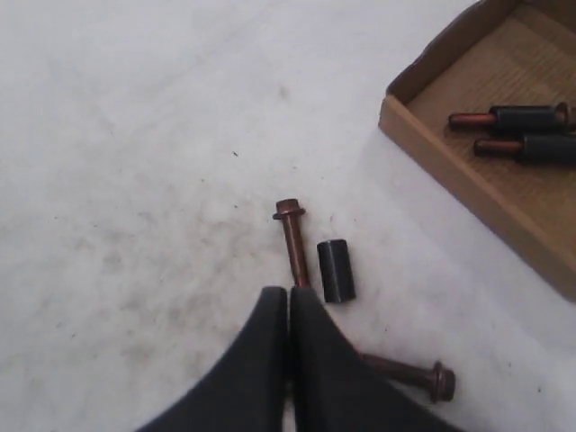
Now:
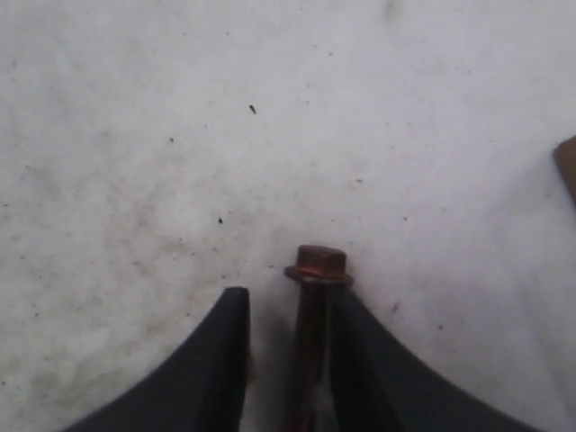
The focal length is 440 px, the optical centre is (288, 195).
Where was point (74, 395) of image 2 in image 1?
[191, 312]
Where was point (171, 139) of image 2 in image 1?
[201, 180]
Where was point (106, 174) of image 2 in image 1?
[176, 205]
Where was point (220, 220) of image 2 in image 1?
[235, 207]
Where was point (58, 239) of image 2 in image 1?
[162, 242]
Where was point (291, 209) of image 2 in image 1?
[267, 191]
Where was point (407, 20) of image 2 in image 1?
[292, 93]
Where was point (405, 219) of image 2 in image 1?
[322, 178]
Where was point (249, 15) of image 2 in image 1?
[220, 114]
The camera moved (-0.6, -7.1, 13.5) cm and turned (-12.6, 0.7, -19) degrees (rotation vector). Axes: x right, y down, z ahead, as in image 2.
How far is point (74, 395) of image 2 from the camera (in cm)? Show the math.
Match in image 1: (191, 312)
Lens distortion: small
With the camera's turn undone = (191, 312) rotated by (12.6, -0.7, 19) degrees = (171, 177)
Disparity in y = 177 - 395 = -218 px
Pixels from centre = 177 - 195 = -18 px
Depth = (focal length × move down - pixels from centre × move ahead) / disparity = (440 × (-7.1) - (-18) × 13.5) / (-218) = (-3124 - (-243)) / (-218) = -2881 / (-218) = 13.2 cm
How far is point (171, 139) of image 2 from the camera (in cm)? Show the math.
Match in image 1: (201, 180)
Lens distortion: small
With the camera's turn undone = (201, 180) rotated by (12.6, -0.7, 19) degrees = (218, 52)
Disparity in y = 52 - 139 = -87 px
Pixels from centre = 52 - 195 = -143 px
Depth = (focal length × move down - pixels from centre × move ahead) / disparity = (440 × (-7.1) - (-143) × 13.5) / (-87) = (-3124 - (-1930.5)) / (-87) = -1193.5 / (-87) = 13.7 cm
